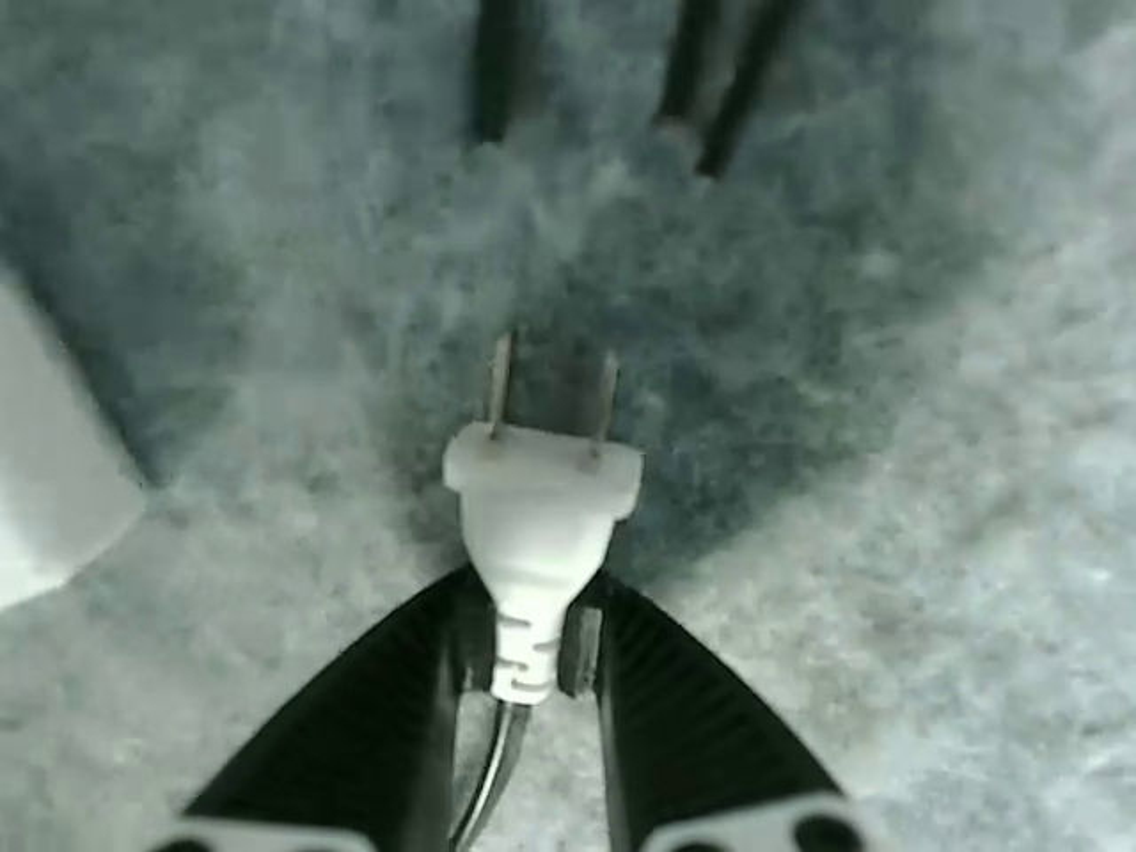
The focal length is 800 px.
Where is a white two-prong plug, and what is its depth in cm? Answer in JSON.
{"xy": [536, 497], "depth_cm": 9.4}
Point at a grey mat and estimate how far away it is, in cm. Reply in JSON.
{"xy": [923, 533], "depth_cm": 11.6}
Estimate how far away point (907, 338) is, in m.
0.11
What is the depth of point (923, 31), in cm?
9.3
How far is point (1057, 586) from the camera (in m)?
0.12
